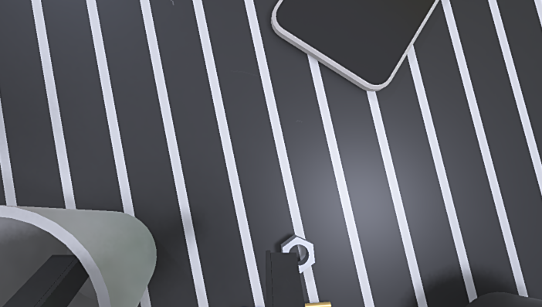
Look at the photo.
As for the spot at (486, 184) and the cup at (19, 248), the farther away is the spot at (486, 184).
From the look of it, the spot at (92, 295) is 18.0 cm from the camera.
In the real scene, the nut at (308, 247) and the cup at (19, 248) are separated by 12.9 cm, point to point.
The distance from the camera to the spot at (527, 247) is 20.5 cm.
distance from the spot at (69, 26) to the spot at (527, 247) is roughly 28.5 cm
